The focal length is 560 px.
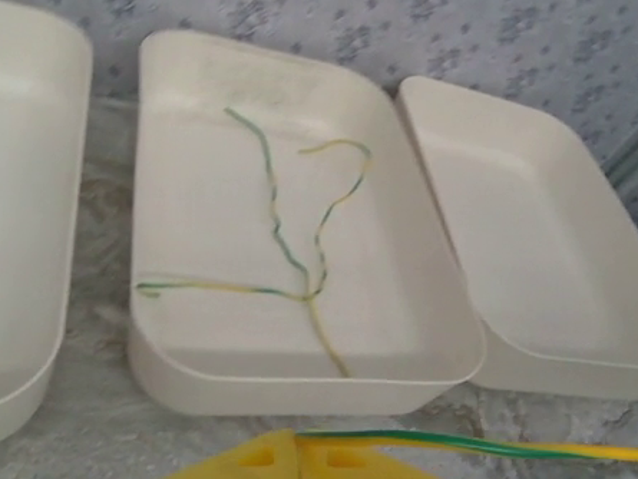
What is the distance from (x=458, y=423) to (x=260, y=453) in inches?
16.08

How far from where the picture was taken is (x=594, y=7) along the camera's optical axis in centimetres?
63.7

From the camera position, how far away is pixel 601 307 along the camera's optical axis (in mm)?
614

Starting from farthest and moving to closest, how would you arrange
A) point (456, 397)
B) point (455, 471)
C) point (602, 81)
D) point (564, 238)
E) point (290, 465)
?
point (602, 81)
point (564, 238)
point (456, 397)
point (455, 471)
point (290, 465)

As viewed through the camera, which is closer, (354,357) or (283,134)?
(354,357)

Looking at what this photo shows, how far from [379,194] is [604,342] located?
27.9 cm

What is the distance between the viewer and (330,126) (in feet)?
2.054

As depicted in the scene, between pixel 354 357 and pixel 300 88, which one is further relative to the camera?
pixel 300 88

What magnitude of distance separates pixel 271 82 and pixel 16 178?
0.272 metres

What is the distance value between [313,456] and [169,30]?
20.14 inches

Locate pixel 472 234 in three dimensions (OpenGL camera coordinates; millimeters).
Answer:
(167, 5, -623)

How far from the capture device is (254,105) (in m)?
0.603

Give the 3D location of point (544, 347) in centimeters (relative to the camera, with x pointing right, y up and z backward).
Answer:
(21.7, -10.5, -55.0)

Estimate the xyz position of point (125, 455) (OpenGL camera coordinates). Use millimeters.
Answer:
(-121, -134, -340)

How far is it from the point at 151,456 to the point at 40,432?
6.8cm

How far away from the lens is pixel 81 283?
1.328 feet

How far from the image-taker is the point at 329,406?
1.254 feet

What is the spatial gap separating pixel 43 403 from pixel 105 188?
0.644 feet

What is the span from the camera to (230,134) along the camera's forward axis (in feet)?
1.881

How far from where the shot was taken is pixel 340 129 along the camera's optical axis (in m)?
0.623

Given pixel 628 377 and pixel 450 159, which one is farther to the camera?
pixel 450 159

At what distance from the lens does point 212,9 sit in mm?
532

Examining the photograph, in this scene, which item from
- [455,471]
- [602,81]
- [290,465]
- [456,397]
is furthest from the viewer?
[602,81]
